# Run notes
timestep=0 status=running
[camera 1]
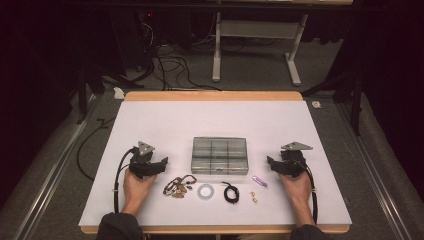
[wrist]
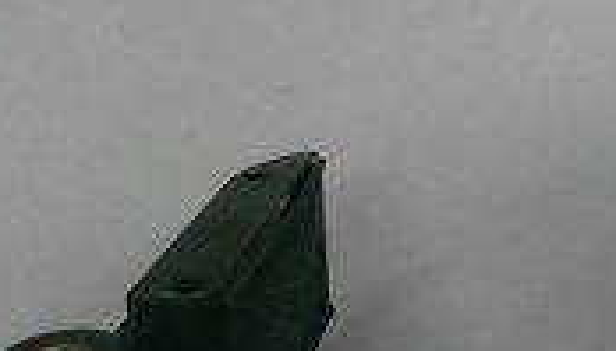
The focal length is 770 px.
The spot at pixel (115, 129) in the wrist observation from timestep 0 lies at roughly 0.14 m from the camera.
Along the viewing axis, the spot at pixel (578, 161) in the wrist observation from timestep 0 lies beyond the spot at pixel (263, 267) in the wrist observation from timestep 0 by 0.04 m.
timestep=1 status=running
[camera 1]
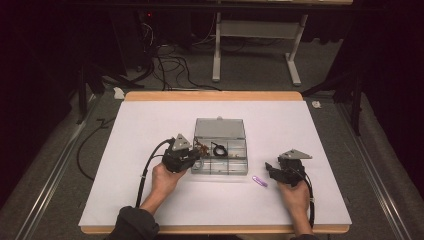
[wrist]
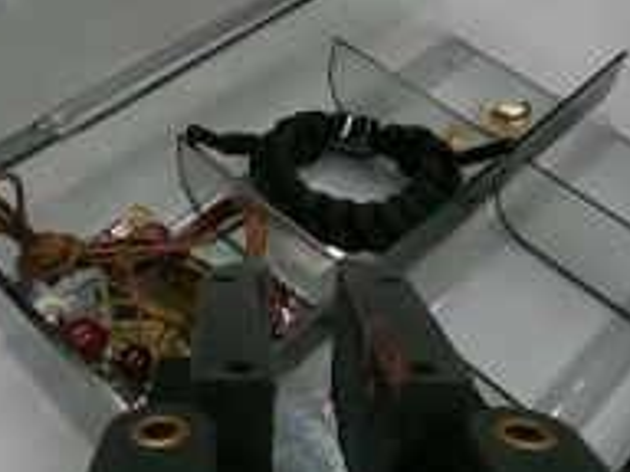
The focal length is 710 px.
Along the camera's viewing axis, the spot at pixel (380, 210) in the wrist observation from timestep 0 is 0.12 m out.
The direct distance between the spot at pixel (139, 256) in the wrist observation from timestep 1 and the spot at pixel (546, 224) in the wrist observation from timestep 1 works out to 0.11 m.
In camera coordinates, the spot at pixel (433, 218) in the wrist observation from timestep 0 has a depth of 0.12 m.
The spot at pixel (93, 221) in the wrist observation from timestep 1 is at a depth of 0.17 m.
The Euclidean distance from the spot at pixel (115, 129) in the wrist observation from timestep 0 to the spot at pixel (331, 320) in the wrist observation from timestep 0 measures 0.05 m.
